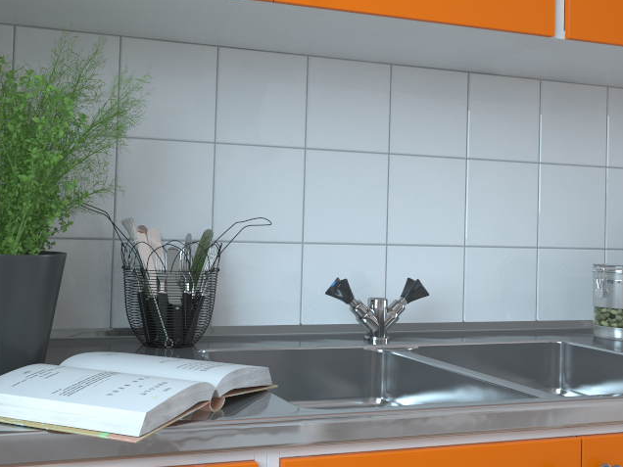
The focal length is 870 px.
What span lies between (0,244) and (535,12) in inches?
37.6

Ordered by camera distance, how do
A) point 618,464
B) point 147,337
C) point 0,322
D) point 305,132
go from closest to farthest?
point 0,322
point 618,464
point 147,337
point 305,132

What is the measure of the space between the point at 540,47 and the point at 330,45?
0.38 m

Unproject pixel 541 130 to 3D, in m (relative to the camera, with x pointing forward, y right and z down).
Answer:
(1.94, 0.51, -0.23)

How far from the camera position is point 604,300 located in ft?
5.89

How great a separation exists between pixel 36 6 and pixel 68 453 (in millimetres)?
773

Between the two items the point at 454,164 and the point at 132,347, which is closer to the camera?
the point at 132,347

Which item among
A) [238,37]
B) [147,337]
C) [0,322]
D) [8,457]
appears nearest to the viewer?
[8,457]

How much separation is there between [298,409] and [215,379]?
103 millimetres

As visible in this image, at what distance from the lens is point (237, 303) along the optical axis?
65.3 inches

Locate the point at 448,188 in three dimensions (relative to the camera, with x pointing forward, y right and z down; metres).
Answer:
(1.84, 0.29, -0.10)

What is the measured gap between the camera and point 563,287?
1.97 m

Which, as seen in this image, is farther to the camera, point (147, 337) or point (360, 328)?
point (360, 328)

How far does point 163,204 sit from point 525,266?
82cm

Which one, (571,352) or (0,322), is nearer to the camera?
(0,322)

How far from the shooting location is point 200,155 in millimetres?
1622

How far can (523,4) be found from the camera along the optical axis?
1.47 m

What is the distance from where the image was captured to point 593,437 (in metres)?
1.15

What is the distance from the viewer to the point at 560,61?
5.65 feet

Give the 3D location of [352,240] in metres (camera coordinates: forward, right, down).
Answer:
(1.75, 0.08, 0.01)

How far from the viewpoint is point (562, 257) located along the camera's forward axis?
6.45ft

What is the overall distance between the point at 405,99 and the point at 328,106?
0.18m

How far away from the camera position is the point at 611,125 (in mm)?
2015
